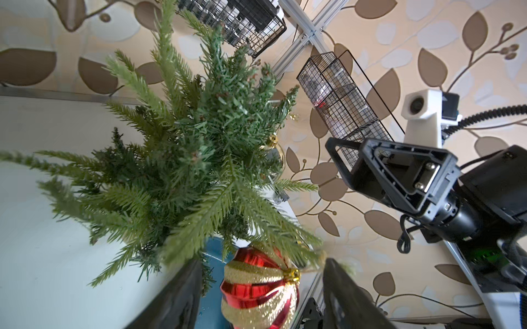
Q1. My hand camera: how far up or down to the big ball from my aim?
A1. down: 6.1 centimeters

Q2. how much left or right till im lined up with the big ball
A2. left: 0.3 centimeters

